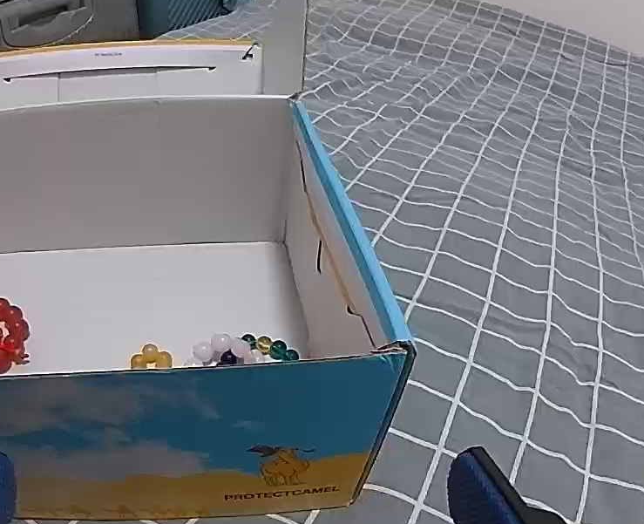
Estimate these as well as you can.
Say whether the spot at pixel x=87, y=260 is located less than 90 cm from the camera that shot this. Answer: yes
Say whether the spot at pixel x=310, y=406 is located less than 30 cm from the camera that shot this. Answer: yes
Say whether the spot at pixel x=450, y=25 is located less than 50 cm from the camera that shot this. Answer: no
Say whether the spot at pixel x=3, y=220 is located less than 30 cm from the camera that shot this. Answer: no
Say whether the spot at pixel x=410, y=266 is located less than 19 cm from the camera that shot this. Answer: no
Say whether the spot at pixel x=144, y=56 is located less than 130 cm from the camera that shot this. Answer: yes
